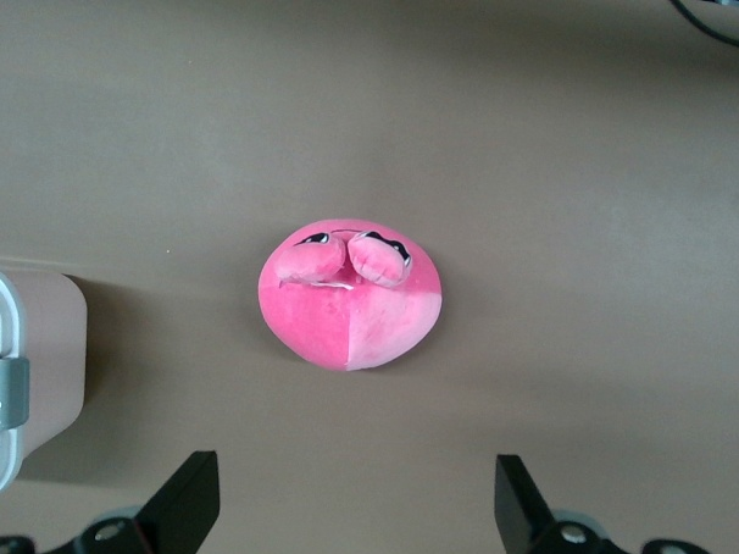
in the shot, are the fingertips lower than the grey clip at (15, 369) yes
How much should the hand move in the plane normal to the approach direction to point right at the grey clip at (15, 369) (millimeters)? 315 mm left and 33 mm down
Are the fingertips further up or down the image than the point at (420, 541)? up
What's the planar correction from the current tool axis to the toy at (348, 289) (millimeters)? 27 mm left and 34 mm up
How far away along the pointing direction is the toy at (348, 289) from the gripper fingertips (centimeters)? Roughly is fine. 26 cm
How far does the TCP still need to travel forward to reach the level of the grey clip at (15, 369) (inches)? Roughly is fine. 10 in
